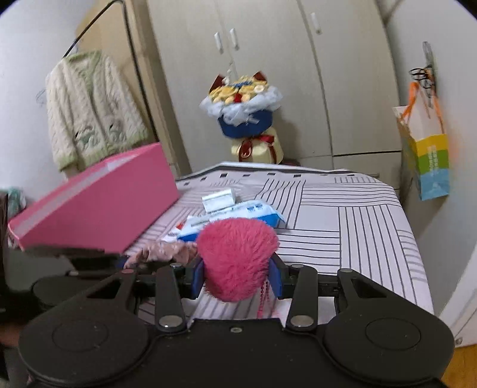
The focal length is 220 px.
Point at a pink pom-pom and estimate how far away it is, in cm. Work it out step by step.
Location: (235, 249)
Edge pixels: (232, 218), (249, 297)
Apparent span = sqrt((249 - 232)**2 + (297 - 218)**2) = 81 px
Actual span ~ 5.2 cm
Depth = focal length * actual span / apparent span = 220 * 5.2 / 81 = 14.1 cm
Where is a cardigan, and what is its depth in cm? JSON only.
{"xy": [95, 121], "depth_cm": 91.5}
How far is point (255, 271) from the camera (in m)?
0.13
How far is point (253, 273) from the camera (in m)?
0.12
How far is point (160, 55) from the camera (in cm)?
87.5
